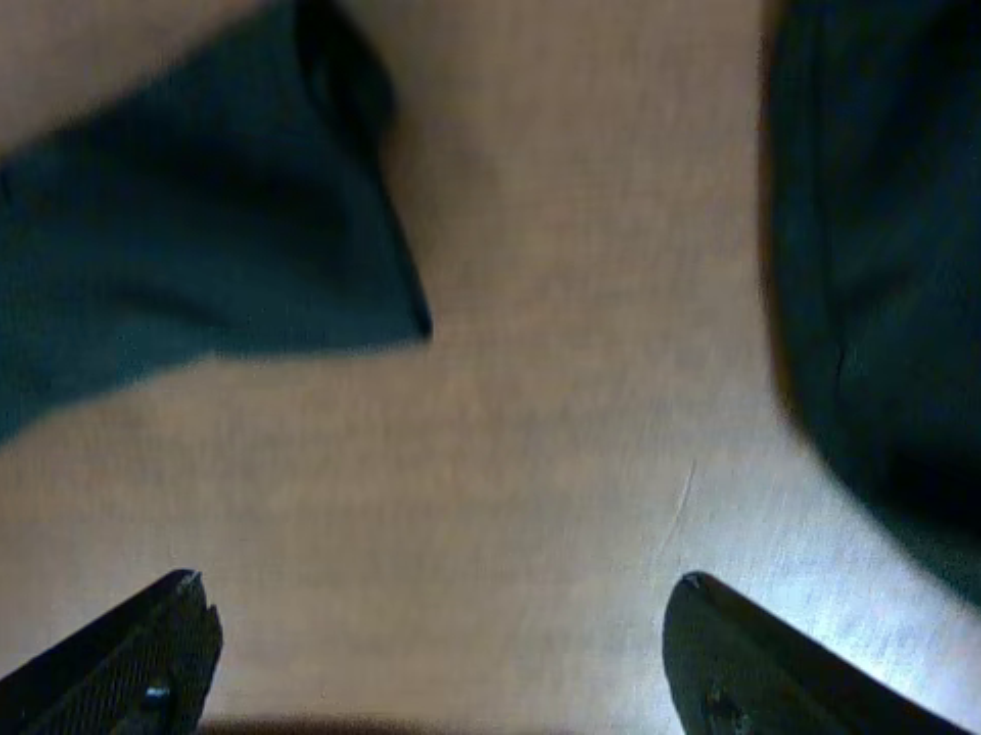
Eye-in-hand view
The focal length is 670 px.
Q: the 3d offset from hand to the black fabric @ (182, 233) in hand frame
Report lengths in millimeters. Spell it out.
A: sixty-seven millimetres left, thirty-one millimetres up, ninety-nine millimetres forward
